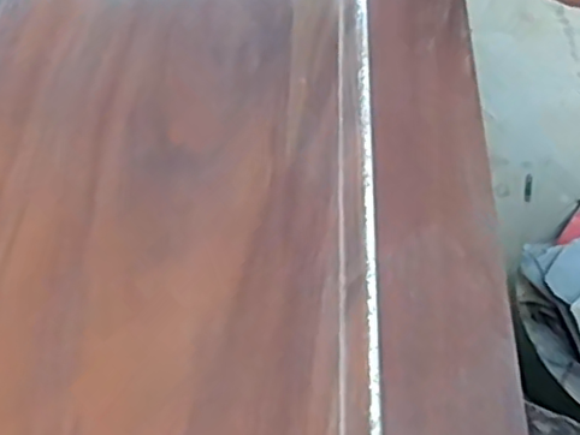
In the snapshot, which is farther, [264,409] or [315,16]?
[315,16]

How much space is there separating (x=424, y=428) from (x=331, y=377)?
5.7 centimetres

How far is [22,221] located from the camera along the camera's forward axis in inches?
18.71

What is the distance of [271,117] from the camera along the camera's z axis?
51.5 centimetres

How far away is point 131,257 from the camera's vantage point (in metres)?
0.46

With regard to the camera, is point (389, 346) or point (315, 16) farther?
point (315, 16)

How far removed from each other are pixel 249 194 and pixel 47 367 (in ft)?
0.54

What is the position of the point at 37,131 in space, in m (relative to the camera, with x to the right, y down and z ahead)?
(-0.182, -0.063, 0.506)

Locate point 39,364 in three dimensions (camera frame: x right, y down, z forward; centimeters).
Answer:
(-14.9, 8.5, 43.5)

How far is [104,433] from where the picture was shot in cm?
41.8

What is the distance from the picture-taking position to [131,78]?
525mm

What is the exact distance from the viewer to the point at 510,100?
1024 mm

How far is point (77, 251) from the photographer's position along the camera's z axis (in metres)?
0.46

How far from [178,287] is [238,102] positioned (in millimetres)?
146

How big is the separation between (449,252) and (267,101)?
0.17 meters

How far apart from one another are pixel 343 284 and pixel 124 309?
136 millimetres

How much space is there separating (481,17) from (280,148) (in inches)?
25.76

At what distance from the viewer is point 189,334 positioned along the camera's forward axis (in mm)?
442

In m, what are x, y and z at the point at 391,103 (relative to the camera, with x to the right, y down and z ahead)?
(0.074, -0.084, 0.520)

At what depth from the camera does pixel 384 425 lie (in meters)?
0.42
